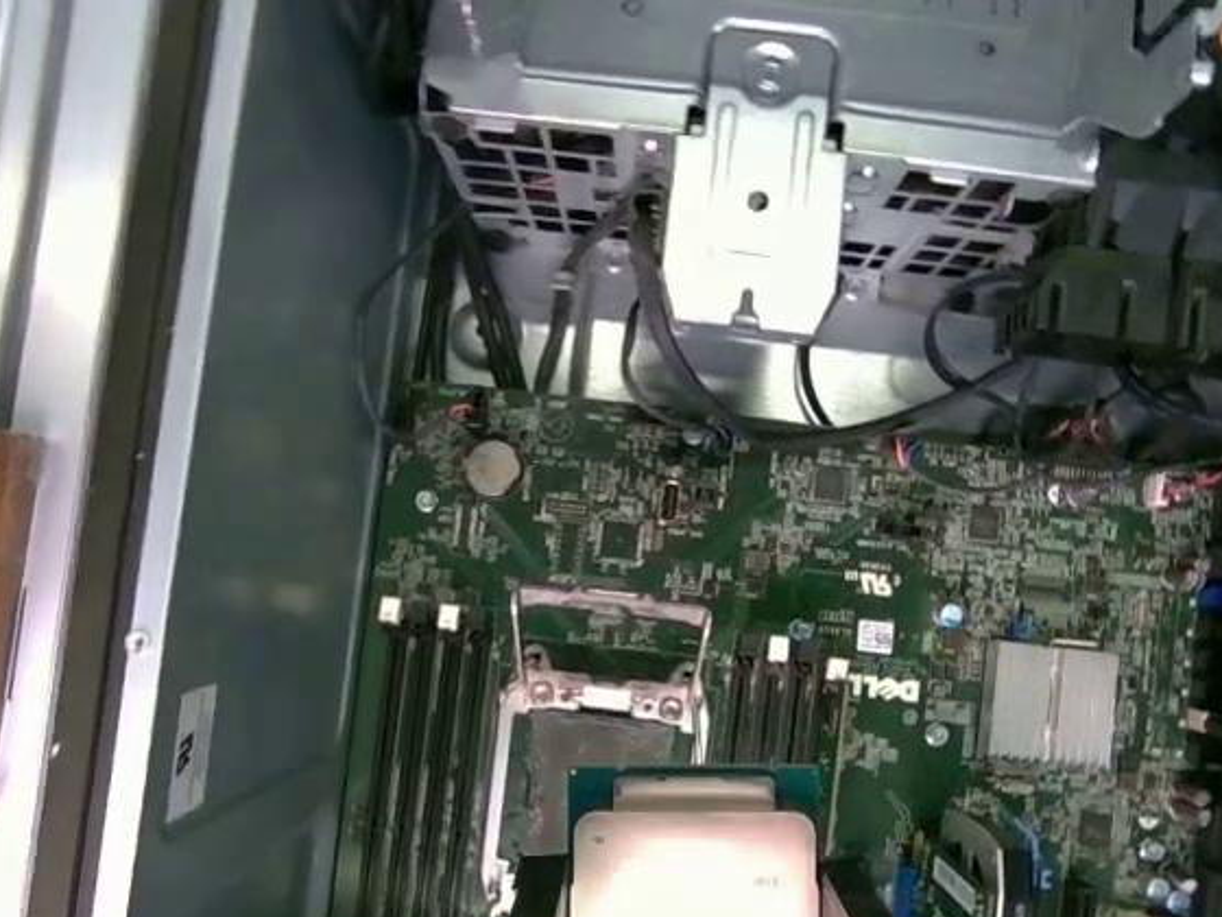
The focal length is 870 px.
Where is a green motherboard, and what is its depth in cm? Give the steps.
Pixel: (732, 627)
Edge pixels: (361, 683), (1186, 700)
Span in the image = √((1186 - 361)² + (700 - 683)²) = 825 px
True span ≈ 30.0 cm
Depth = focal length × true span / span in the image = 870 × 30.0 / 825 = 31.6 cm
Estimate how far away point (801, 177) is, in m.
0.240
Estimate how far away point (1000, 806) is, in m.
0.313
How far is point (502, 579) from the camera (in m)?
0.317
